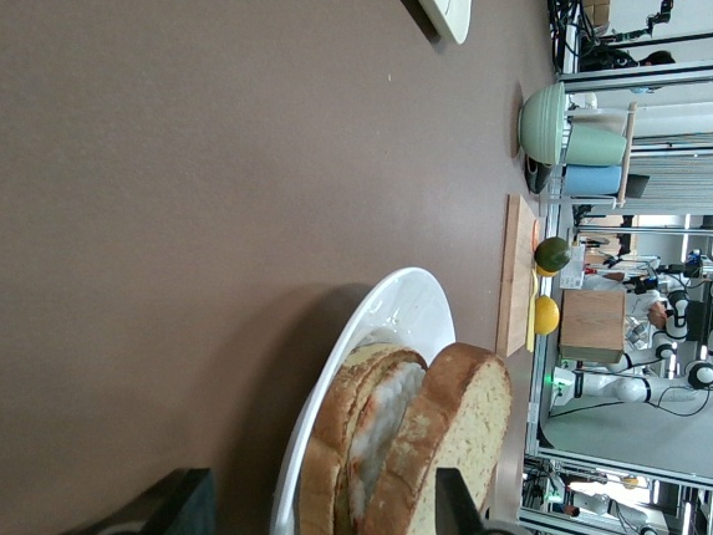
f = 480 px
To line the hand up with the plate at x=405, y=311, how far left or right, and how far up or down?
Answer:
right 0.037m / up 0.050m
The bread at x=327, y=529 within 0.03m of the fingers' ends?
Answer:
no
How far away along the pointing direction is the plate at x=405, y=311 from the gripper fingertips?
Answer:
0.097m
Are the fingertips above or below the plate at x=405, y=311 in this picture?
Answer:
below
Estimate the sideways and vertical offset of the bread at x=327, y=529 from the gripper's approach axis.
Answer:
left 0.001m / down 0.031m
